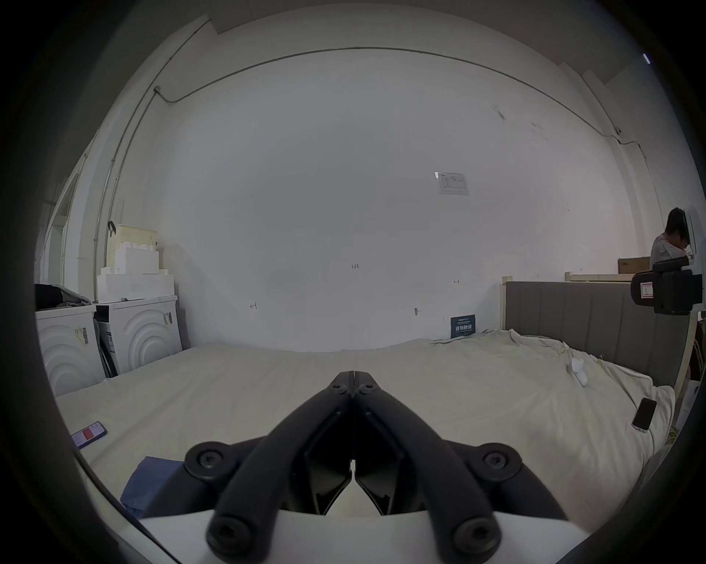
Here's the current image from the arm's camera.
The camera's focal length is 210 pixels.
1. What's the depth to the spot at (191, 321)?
It's roughly 122.0 centimetres from the lens.
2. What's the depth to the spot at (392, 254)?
It's roughly 118.5 centimetres from the lens.
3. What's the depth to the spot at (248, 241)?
It's roughly 120.3 centimetres from the lens.
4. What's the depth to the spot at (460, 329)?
It's roughly 117.6 centimetres from the lens.
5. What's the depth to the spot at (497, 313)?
It's roughly 117.1 centimetres from the lens.
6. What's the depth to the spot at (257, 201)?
It's roughly 119.8 centimetres from the lens.
